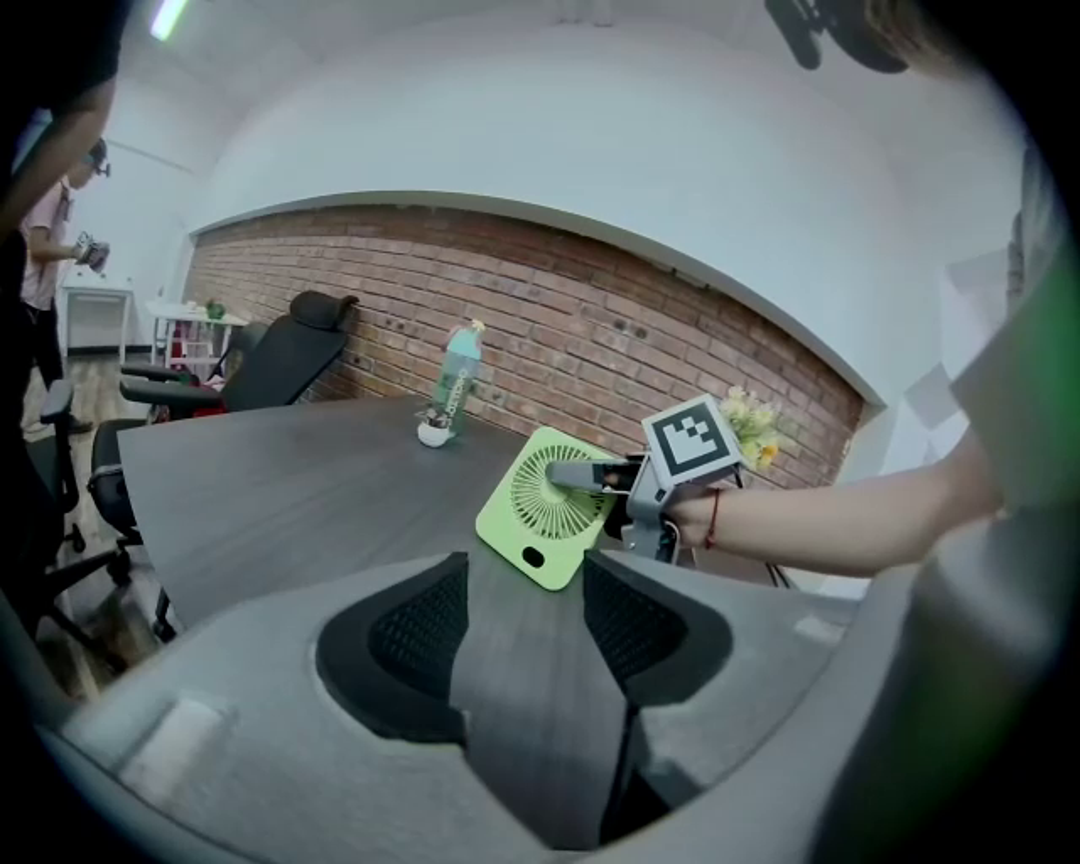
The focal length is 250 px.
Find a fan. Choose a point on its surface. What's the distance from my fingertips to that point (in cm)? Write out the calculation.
Where the fingertips would meet: pixel (553, 544), depth ≈ 11.0 cm
Fan: pixel (545, 502), depth ≈ 29.6 cm
Ahead = object depth − fingertip depth = 29.6 − 11.0 = 18.6 cm
Right of the fingertips ≈ 0.3 cm
Down from the fingertips ≈ 3.5 cm
Distance = √(ahead² + right² + down²) = √(18.6² + 0.3² + 3.5²) = 18.9 cm
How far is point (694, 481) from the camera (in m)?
0.19
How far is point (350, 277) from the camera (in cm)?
84.5
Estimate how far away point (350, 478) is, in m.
0.30
